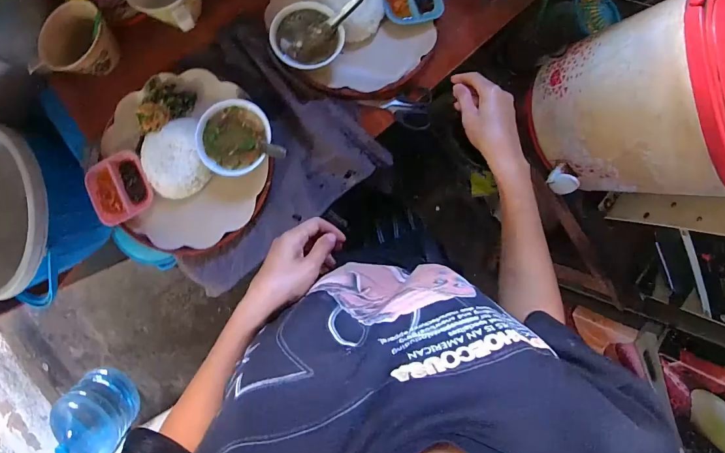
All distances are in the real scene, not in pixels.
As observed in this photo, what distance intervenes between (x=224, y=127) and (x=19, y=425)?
1.51 m

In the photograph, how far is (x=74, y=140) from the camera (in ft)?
1.59

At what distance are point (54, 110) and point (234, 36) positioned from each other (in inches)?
12.52

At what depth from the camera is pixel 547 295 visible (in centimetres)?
40.7

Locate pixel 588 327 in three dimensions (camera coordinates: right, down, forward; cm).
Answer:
(58.7, 25.9, 89.1)

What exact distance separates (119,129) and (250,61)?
20.3 centimetres

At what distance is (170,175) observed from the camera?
0.46 m

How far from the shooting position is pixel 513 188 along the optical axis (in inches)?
15.94

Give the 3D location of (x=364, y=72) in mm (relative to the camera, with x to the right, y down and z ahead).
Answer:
(7, -201, 504)

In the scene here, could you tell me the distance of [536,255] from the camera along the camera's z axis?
40.9 centimetres

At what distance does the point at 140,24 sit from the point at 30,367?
155.3cm

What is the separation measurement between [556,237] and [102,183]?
832 mm

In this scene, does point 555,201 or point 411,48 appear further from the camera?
point 555,201

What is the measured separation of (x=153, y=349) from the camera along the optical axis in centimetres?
132.7

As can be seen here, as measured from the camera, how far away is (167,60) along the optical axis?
1.628 ft

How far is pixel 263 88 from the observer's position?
504 mm

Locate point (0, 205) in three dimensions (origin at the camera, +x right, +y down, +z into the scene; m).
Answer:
(-0.639, -0.027, 0.503)

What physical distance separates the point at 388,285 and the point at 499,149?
0.19 m

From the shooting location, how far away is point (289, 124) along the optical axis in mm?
516
